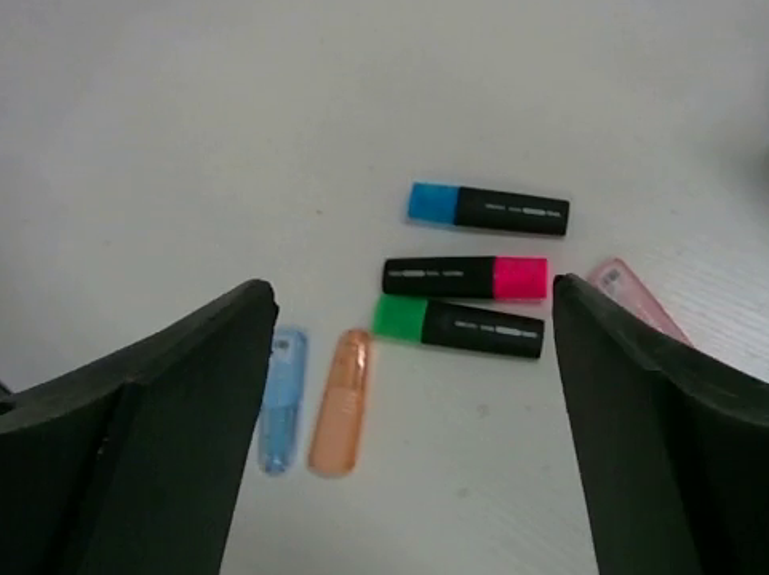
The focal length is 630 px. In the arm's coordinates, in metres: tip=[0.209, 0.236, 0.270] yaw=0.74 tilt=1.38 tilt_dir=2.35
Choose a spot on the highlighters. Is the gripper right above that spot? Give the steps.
Highlighters: pixel (464, 277)
Going straight down, the gripper lands at: (508, 443)
Offset right in the picture: about -0.019 m
Offset up in the picture: about 0.096 m
Picture right, in the arm's axes = (cos(yaw), sin(yaw)) = (cos(0.74), sin(0.74)) = (0.738, 0.674)
Picture up, in the arm's axes = (-sin(yaw), cos(yaw)) = (-0.674, 0.738)
Move = offset right * picture right + offset up * picture up = -0.019 * (0.738, 0.674) + 0.096 * (-0.674, 0.738) = (-0.079, 0.058) m
Target = tip + move = (0.209, 0.236) + (-0.079, 0.058) = (0.130, 0.294) m
Length of the move = sqrt((-0.079)^2 + 0.058^2) = 0.098 m
Lined up (within 0.02 m)? 0.098 >= 0.02, so no
